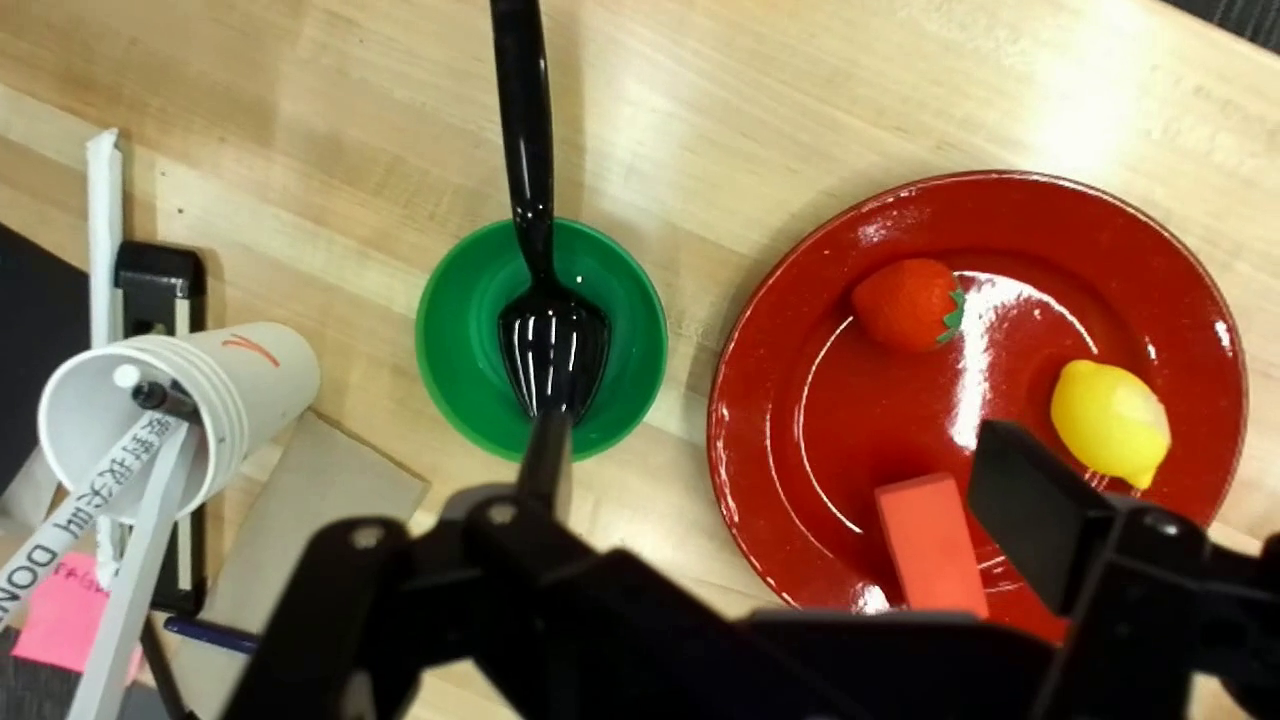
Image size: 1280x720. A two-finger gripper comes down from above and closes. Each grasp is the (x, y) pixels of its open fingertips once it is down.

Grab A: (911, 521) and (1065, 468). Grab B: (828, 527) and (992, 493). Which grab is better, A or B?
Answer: B

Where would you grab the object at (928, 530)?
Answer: [[857, 540], [971, 510]]

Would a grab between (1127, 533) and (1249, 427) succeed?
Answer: No

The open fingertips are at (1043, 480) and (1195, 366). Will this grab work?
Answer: Yes

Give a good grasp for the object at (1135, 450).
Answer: [[1066, 467], [1172, 384]]

